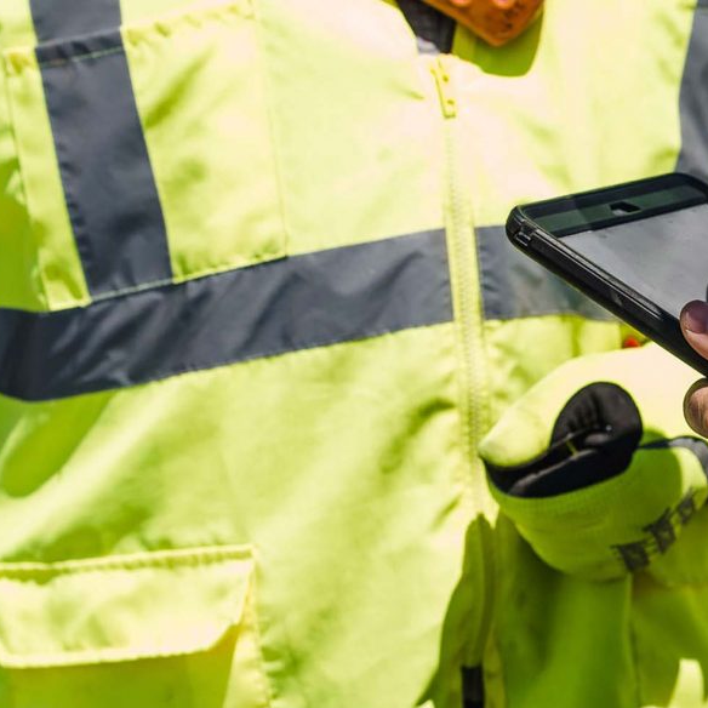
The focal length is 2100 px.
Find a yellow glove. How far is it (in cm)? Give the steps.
Position in the image: (601, 462)
Opposite edges: (560, 570), (651, 346)
Size in pixels = sqrt((651 - 560)^2 + (570 - 346)^2) = 242 px
True size: about 9.9 cm
Distance from the camera = focal length * true size / size in pixels = 2100 * 9.9 / 242 = 85.9 cm
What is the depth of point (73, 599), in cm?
89.0
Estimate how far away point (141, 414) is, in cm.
88.4
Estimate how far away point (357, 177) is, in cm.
88.1
